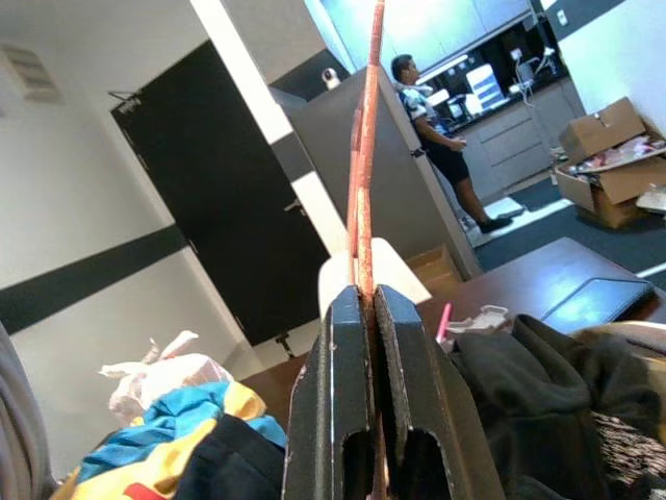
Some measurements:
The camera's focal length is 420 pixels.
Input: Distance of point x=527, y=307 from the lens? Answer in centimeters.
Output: 53.6 cm
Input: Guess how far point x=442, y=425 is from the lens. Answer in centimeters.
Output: 6.5 cm
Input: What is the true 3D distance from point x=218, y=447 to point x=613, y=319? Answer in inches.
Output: 15.5 in
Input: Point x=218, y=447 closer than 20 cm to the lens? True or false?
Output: False
